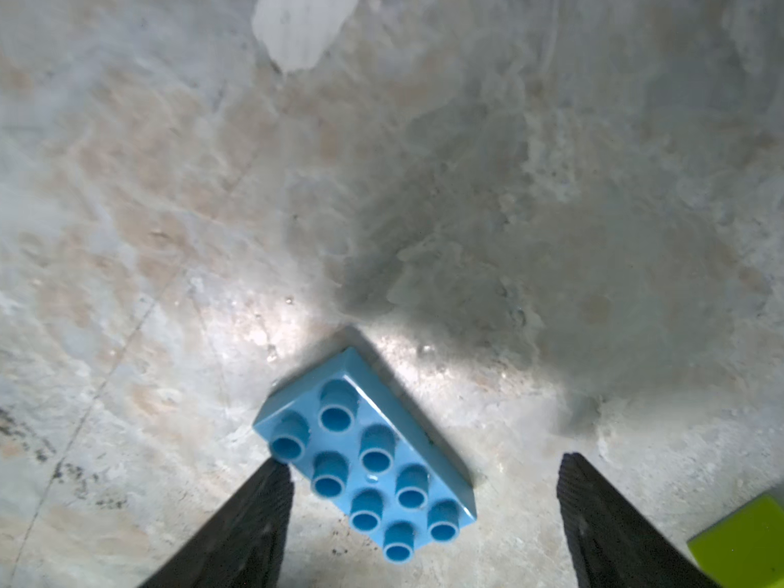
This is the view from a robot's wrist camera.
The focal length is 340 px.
### Is the fingertip distance to the green block shorter than 9.1 in? True or false?
True

